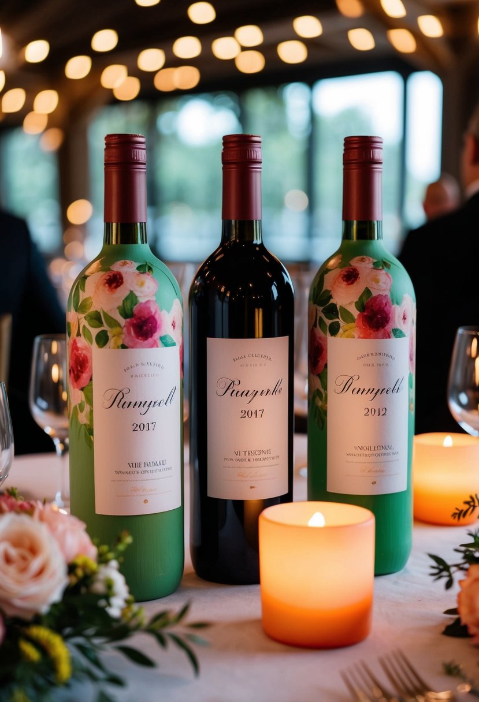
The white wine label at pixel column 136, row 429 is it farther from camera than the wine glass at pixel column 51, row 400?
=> no
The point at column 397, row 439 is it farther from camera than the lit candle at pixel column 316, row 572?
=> yes
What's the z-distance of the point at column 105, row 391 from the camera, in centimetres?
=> Roughly 82.7 cm.
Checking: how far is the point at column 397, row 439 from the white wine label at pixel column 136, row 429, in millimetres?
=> roughly 191 mm
